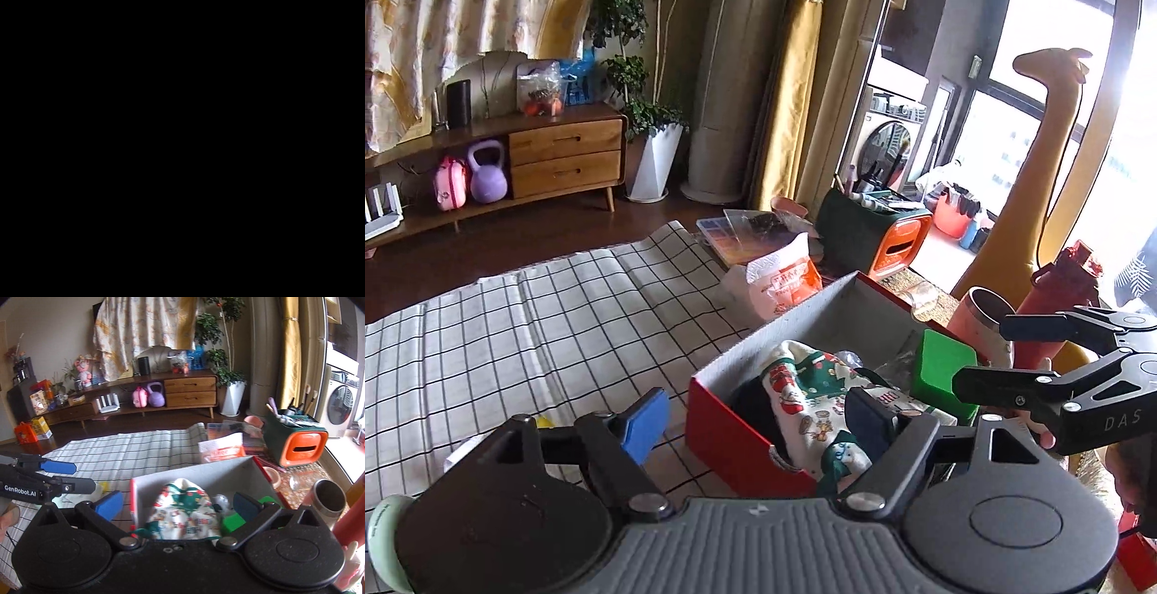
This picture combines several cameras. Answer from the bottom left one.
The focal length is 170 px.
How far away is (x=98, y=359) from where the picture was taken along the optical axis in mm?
1543

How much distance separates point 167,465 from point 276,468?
0.331 meters

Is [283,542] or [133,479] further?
[133,479]

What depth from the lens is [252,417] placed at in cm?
57.5

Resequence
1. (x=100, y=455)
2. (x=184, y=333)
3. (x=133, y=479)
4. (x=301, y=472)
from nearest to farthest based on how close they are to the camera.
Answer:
(x=133, y=479)
(x=301, y=472)
(x=100, y=455)
(x=184, y=333)

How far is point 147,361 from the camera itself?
5.293 ft

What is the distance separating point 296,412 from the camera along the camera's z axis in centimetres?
42.4

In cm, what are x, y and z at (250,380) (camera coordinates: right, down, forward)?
(73.8, -73.7, 153.4)

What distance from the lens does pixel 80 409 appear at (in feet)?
5.453

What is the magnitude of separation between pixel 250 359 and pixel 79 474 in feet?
5.774

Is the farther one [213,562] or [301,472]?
[301,472]

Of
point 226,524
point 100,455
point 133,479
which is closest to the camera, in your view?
point 226,524

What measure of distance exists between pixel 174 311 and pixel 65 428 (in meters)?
1.957

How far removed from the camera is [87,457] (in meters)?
0.576

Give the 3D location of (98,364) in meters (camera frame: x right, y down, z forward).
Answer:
(-0.943, -1.017, 1.626)

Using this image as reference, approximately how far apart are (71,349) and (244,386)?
6.828 feet

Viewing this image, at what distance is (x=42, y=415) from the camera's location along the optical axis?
1.679 meters

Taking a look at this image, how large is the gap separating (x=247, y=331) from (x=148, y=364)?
110.0cm

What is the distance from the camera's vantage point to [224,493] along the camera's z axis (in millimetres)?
399

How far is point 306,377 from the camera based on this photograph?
1.061 m

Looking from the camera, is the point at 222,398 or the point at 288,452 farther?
the point at 222,398

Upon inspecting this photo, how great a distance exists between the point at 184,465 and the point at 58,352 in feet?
7.521

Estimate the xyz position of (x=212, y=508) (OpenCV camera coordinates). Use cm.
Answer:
(5.7, 9.9, 28.4)
